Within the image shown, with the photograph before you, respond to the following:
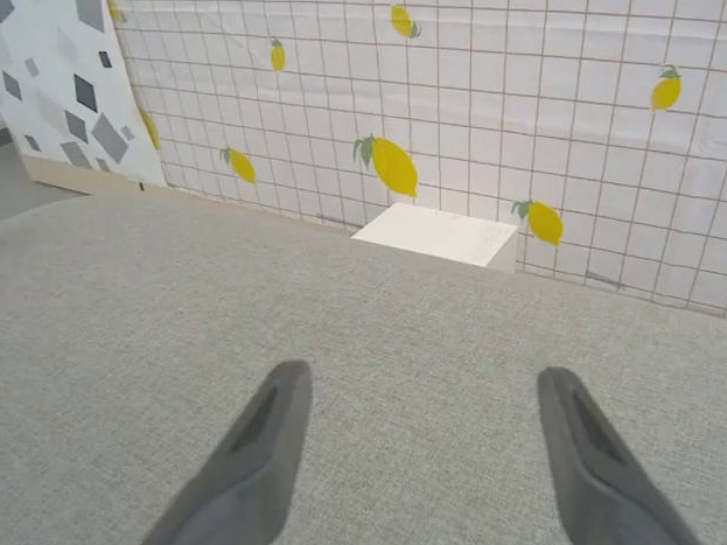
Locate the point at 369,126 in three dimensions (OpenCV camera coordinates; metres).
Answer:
(0.010, -0.210, 0.862)

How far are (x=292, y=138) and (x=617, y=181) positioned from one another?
0.51 metres

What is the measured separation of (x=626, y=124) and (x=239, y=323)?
55.5 centimetres

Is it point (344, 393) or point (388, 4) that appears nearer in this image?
point (344, 393)

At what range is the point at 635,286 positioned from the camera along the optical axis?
747mm

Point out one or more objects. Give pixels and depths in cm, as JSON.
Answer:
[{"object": "white block", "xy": [434, 233], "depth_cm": 81.2}, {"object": "lemon-print grid screen", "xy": [591, 84], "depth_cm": 66.5}]

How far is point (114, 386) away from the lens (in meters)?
0.27

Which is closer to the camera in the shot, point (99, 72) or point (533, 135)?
point (533, 135)

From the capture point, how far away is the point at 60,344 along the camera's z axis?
299 mm

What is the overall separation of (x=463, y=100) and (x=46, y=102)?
954 millimetres

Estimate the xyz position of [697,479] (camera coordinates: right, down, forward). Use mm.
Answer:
(120, 74, 192)

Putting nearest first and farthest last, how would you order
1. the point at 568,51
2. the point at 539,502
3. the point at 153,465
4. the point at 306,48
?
the point at 539,502, the point at 153,465, the point at 568,51, the point at 306,48

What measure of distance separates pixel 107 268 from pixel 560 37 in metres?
0.55

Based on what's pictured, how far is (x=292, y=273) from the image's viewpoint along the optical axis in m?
0.34

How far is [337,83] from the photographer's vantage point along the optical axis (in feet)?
2.81

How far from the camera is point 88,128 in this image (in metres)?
1.24

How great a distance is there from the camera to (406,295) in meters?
0.31

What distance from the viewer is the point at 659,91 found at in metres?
0.63
